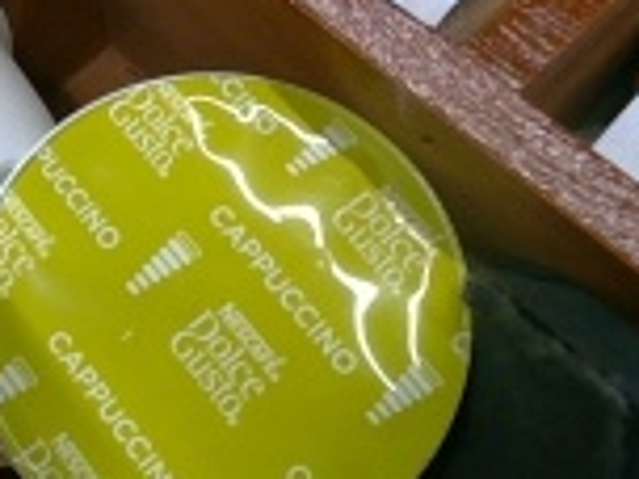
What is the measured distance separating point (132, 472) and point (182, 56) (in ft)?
0.20

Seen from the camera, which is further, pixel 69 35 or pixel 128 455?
pixel 69 35

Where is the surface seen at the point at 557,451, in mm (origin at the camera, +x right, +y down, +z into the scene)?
(18, 16, 75)

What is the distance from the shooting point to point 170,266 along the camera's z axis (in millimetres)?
96

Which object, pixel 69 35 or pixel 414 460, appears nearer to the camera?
pixel 414 460

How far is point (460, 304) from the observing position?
8.6cm

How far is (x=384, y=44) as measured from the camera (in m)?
0.10

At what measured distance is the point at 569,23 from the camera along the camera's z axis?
0.328 ft

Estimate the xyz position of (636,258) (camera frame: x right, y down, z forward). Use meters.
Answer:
(0.028, 0.002, 0.090)

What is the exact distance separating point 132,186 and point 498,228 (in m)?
0.04

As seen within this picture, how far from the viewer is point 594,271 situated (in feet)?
0.30

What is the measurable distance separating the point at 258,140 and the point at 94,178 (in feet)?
0.06

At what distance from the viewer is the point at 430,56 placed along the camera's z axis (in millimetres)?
97

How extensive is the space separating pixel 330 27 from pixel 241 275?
2.8cm

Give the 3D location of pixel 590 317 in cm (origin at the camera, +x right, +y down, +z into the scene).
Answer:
(2.3, 0.7, 8.6)

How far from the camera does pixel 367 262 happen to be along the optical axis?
0.09 m

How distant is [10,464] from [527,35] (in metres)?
0.07

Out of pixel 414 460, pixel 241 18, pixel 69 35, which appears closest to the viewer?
pixel 414 460

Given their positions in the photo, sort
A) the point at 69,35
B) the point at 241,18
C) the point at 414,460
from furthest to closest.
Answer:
the point at 69,35 → the point at 241,18 → the point at 414,460

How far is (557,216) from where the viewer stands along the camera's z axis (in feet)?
0.30

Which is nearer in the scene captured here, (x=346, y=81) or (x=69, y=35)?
(x=346, y=81)

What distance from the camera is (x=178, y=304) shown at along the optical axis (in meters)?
0.10
